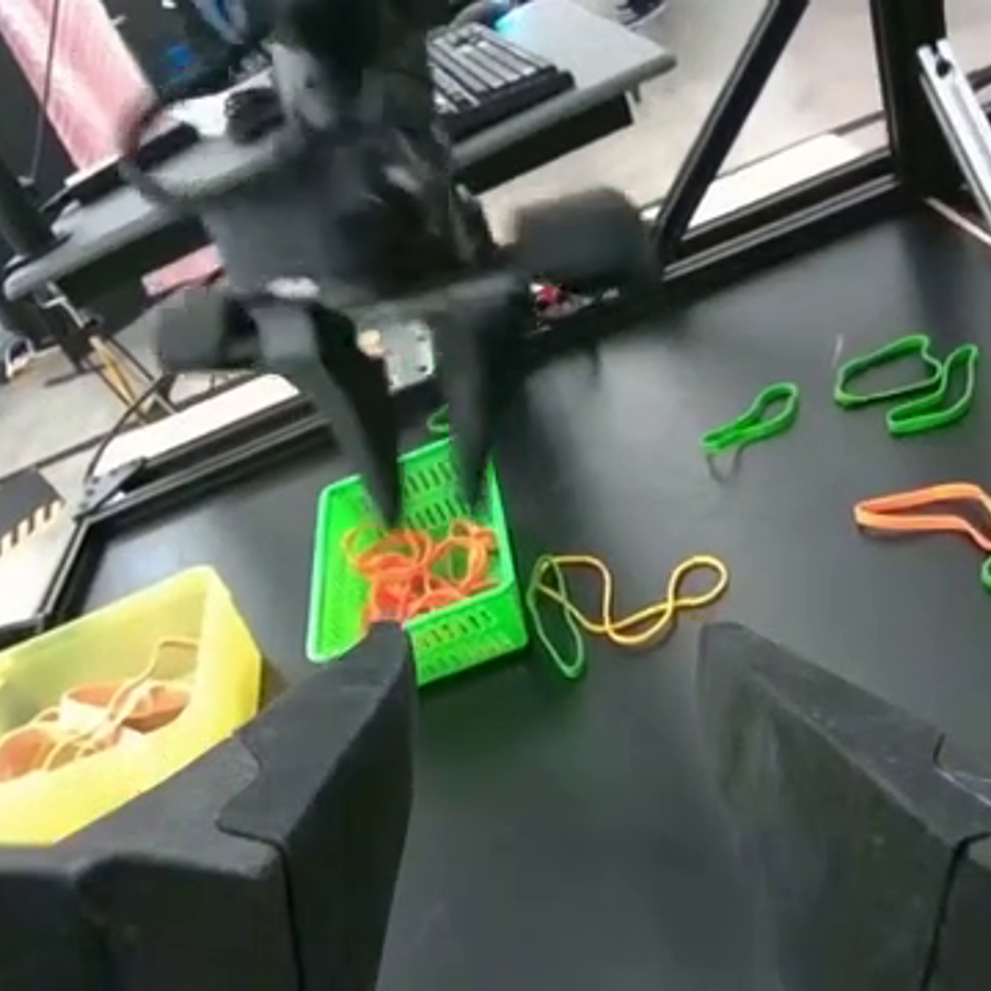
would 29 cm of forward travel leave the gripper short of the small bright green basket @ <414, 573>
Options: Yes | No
Yes
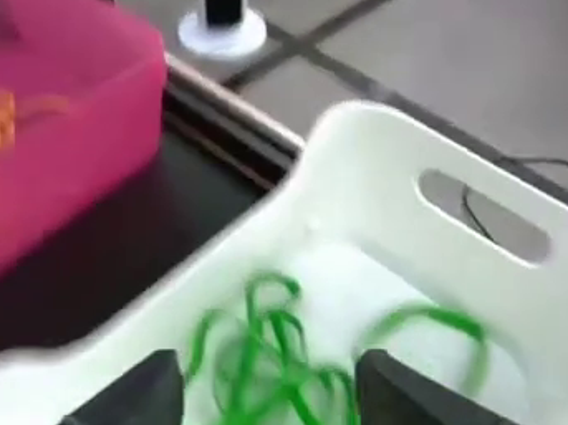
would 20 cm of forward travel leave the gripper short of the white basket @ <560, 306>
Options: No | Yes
No
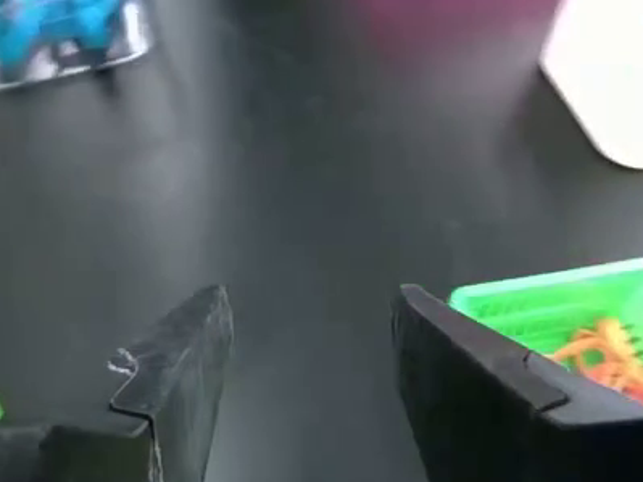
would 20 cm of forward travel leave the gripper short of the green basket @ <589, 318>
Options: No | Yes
No
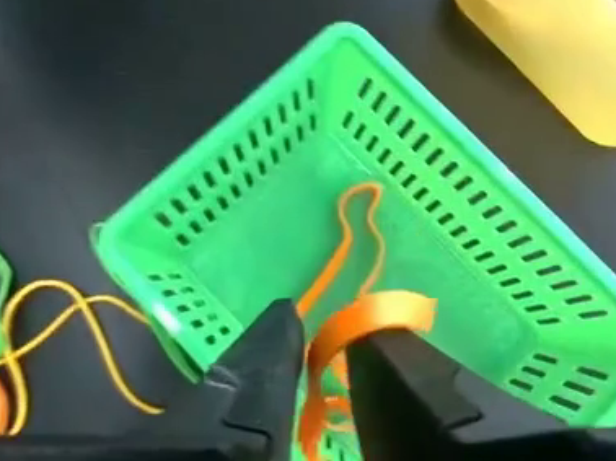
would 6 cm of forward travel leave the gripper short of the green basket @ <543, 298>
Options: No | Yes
Yes
